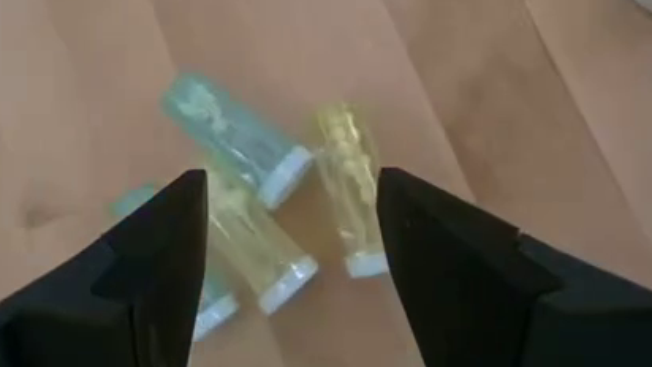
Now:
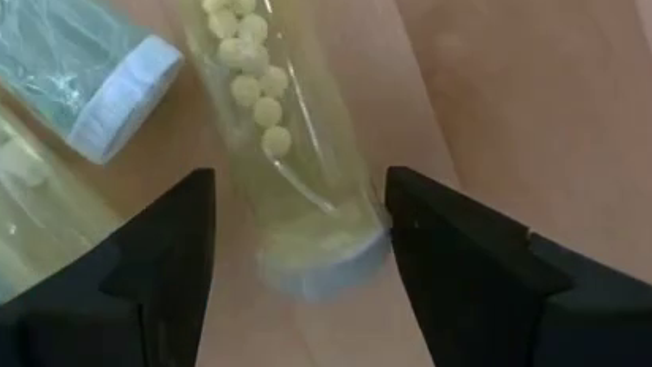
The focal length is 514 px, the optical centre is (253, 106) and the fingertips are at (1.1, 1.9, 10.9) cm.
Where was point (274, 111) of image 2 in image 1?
[365, 178]
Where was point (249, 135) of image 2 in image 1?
[353, 193]
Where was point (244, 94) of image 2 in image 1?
[349, 170]
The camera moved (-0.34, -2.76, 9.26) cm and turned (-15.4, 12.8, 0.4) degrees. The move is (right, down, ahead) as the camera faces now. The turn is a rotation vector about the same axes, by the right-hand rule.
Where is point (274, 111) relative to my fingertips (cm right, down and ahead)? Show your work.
Match in image 1: (365, 178)
Lens distortion: small
Corrected for the turn = (365, 178) rotated by (15.4, -12.8, -0.4) degrees = (248, 38)
Parallax in y = 38 - 111 = -73 px
Pixels from centre = 38 - 106 = -68 px
Depth = (focal length * move down - pixels from centre * move ahead) / parallax = (514 * (-2.76) - (-68) * 9.26) / (-73) = (-1418.64 - (-629.68)) / (-73) = -788.96 / (-73) = 10.8 cm
Right of the camera = (x - centre x) * depth / focal length = (274 - 253) * 10.8 / 514 = 0.4 cm
Down from the camera = (y - centre y) * depth / focal length = (111 - 106) * 10.8 / 514 = 0.1 cm
From the fingertips = (right, down, depth) - fingertips = (0.4, 0.1, 10.8) - (1.1, 1.9, 10.9) = (-0.7, -1.8, -0.1) cm
Between the fingers? maybe
